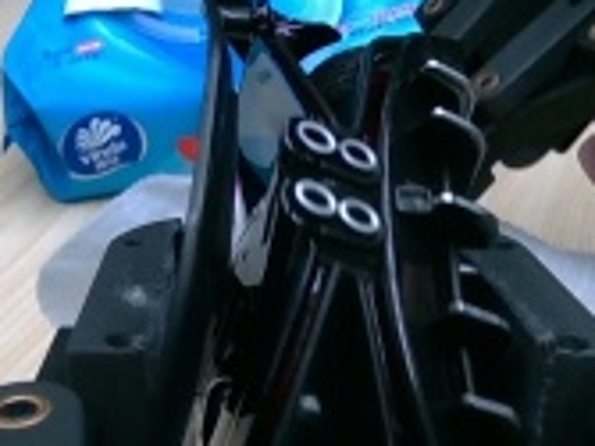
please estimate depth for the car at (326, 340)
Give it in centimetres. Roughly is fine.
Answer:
About 8 cm.
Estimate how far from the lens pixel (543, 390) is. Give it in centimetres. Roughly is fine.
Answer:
It's about 7 cm away.
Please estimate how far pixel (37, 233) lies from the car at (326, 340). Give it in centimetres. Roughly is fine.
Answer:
27 cm or so.
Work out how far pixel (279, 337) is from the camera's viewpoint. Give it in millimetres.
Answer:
The depth is 75 mm.
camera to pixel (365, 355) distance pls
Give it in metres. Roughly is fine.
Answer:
Estimated at 0.07 m.
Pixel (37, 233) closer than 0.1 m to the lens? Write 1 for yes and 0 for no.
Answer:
0
